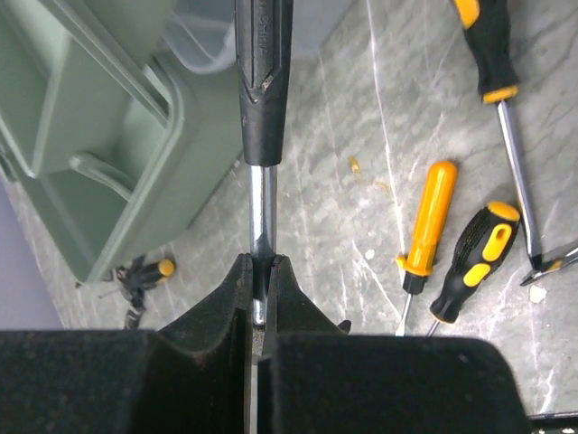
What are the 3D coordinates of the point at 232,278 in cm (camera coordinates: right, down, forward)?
(-1.7, 1.8, 11.6)

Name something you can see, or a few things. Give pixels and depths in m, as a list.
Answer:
- orange-handled screwdriver (431, 212): 0.244 m
- black-and-yellow screwdriver (478, 258): 0.225 m

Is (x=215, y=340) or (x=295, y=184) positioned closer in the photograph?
(x=215, y=340)

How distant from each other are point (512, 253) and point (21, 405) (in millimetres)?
259

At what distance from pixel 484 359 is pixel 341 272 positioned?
279 millimetres

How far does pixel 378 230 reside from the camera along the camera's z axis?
0.284 m

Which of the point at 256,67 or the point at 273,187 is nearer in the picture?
the point at 256,67

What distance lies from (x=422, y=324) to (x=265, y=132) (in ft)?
0.722

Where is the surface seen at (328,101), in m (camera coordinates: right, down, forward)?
(0.028, -0.084, 0.285)

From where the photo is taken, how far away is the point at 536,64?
21.0 centimetres

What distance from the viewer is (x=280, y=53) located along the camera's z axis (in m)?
0.101

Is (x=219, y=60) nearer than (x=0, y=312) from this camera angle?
Yes

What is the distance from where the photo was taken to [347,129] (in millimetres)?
281

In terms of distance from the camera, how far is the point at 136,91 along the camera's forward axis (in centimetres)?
20.5

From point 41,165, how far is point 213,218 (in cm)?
18.3

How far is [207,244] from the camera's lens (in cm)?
39.6

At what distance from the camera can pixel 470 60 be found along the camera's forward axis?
0.228 m

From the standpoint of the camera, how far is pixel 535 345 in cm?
24.0
